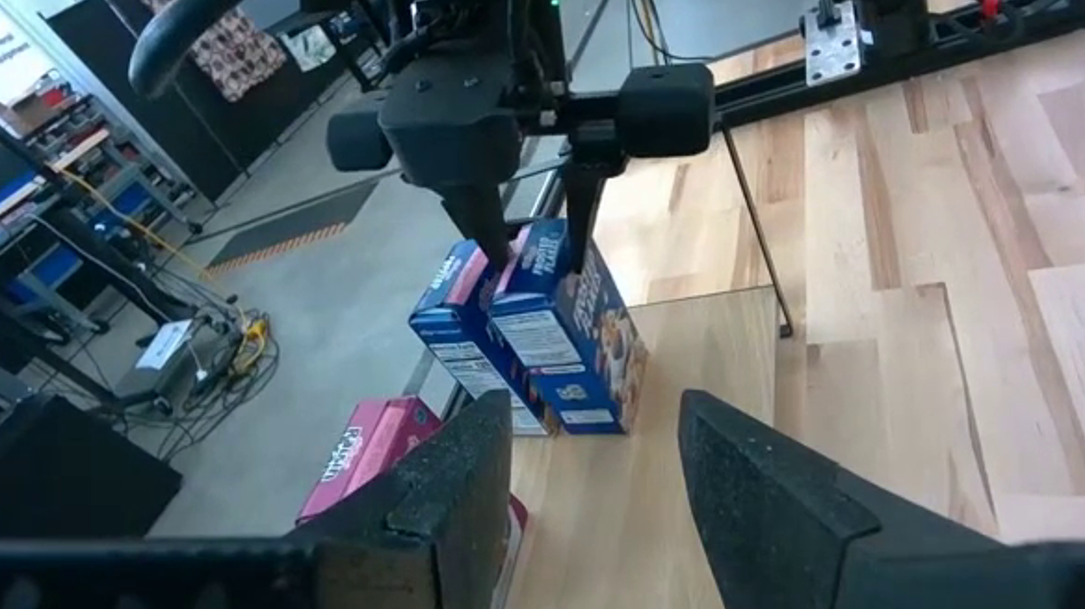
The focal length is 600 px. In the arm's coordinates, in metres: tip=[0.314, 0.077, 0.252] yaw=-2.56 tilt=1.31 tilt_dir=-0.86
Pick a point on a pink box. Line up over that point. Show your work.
Pink box: at (391, 426)
Spot straight below the gripper: below the image
Gap right in the image ~ -0.137 m
Gap up in the image ~ 0.125 m
Image right, in the arm's axes = (cos(yaw), sin(yaw)) = (cos(-2.56), sin(-2.56)) = (-0.836, -0.549)
Image up, in the arm's axes = (-sin(yaw), cos(yaw)) = (0.549, -0.836)
Move = gap right * image right + gap up * image up = -0.137 * (-0.836, -0.549) + 0.125 * (0.549, -0.836) = (0.183, -0.029) m
Goal = tip + move = (0.314, 0.077) + (0.183, -0.029) = (0.497, 0.048) m
Distance to move = sqrt(0.183**2 + (-0.029)**2) = 0.185 m
Already lined up (within 0.02 m)? 0.185 >= 0.02, so no
